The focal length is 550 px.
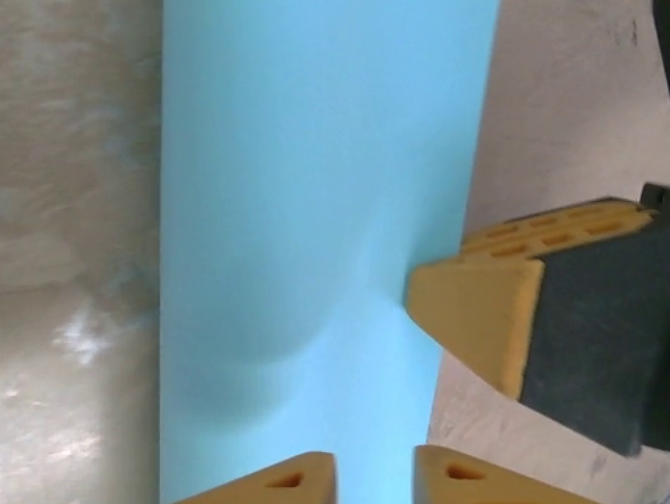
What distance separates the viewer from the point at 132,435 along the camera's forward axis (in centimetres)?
12.5

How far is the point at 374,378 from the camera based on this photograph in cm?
15.2

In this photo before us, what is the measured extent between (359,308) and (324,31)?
0.220 feet

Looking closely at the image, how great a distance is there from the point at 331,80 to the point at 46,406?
0.089 metres

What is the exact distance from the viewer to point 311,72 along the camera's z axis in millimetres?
114

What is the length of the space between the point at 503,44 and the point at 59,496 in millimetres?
178

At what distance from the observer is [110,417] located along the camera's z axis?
0.120 m

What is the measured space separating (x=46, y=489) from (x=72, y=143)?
2.80 inches

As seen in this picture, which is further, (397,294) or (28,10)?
(397,294)

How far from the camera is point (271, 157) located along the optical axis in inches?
4.53

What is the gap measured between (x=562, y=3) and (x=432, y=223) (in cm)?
11.2

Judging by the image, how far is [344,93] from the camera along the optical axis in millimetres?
121

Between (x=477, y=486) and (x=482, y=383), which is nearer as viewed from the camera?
(x=477, y=486)

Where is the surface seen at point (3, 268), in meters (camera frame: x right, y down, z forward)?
(-0.060, 0.003, 0.102)

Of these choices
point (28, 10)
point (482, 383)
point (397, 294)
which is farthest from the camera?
point (482, 383)

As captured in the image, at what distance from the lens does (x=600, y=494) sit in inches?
13.99

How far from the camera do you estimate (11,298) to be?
10.3 centimetres

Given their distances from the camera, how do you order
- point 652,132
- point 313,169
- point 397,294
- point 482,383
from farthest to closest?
point 652,132
point 482,383
point 397,294
point 313,169

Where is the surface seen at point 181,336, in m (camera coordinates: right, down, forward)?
(-0.033, 0.019, 0.121)

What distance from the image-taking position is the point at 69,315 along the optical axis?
0.111 meters

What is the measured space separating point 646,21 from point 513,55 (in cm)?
10.7

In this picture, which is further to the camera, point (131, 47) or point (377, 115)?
point (377, 115)

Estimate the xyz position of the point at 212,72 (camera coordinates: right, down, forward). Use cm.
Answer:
(-2.3, -3.5, 10.8)
